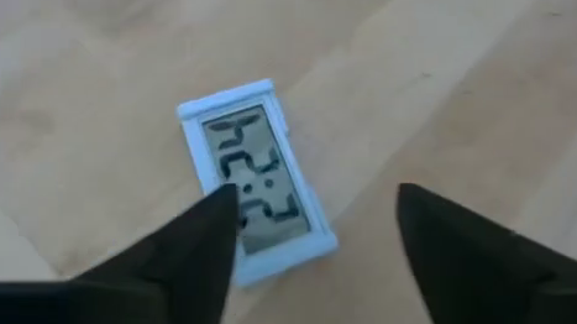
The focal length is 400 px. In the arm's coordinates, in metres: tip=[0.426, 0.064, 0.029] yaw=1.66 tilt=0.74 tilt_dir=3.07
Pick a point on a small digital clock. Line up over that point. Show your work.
Small digital clock: pixel (253, 183)
Spot straight below the gripper: (302, 209)
Offset right in the image ≈ -0.015 m
Offset up in the image ≈ 0.008 m
Image right, in the arm's axes = (cos(yaw), sin(yaw)) = (cos(1.66), sin(1.66)) = (-0.089, 0.996)
Image up, in the arm's axes = (-sin(yaw), cos(yaw)) = (-0.996, -0.089)
Move = offset right × image right + offset up × image up = -0.015 × (-0.089, 0.996) + 0.008 × (-0.996, -0.089) = (-0.007, -0.016) m
Target = tip + move = (0.426, 0.064) + (-0.007, -0.016) = (0.419, 0.048) m
Distance to move = √((-0.007)² + (-0.016)²) = 0.017 m
Lined up to begin with (within 0.02 m)? 0.017 < 0.02, so yes
